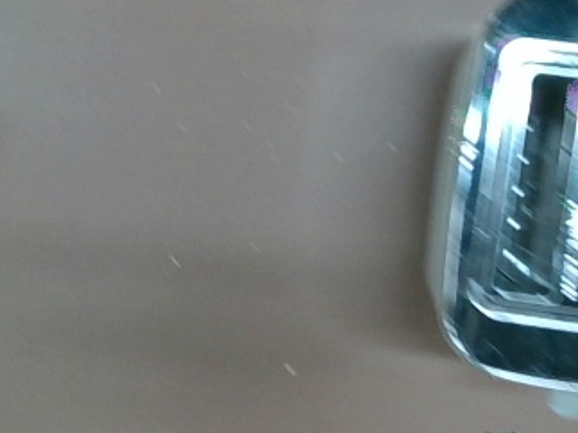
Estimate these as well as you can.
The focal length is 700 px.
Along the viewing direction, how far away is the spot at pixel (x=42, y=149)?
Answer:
roughly 64.2 centimeters
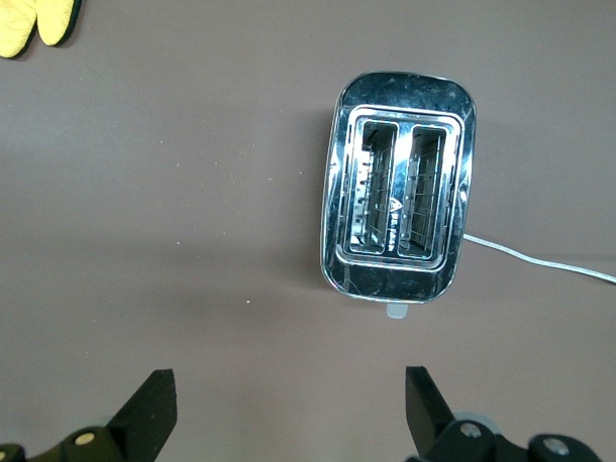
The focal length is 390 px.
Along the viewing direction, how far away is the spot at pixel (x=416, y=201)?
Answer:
roughly 48.4 centimeters
